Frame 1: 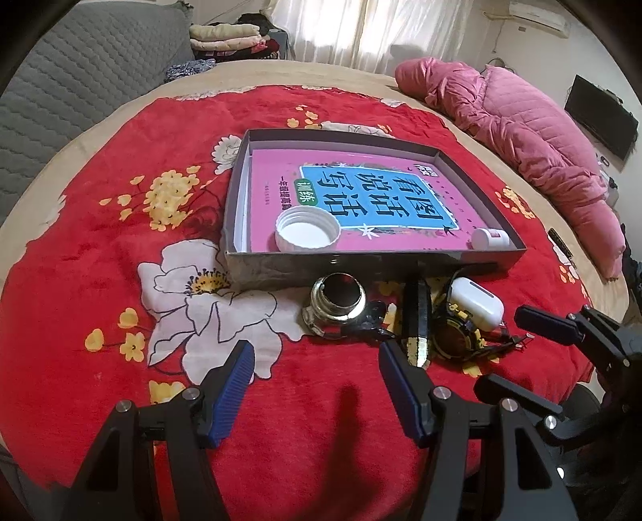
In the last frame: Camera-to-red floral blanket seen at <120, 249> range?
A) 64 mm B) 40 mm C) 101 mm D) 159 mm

D)

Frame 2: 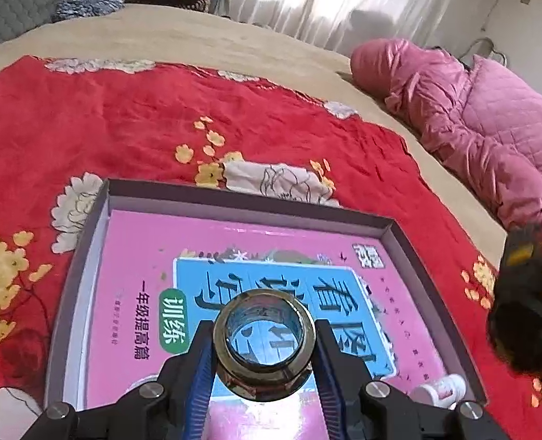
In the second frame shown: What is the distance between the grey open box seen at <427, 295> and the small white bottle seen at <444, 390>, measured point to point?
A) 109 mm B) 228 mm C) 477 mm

A)

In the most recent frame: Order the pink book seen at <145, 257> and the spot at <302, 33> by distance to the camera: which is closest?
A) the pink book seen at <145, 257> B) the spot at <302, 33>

A)

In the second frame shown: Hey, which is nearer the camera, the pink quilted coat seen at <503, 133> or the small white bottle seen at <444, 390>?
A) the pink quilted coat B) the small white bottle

B)

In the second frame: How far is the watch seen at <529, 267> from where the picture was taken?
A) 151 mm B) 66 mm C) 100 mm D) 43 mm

C)

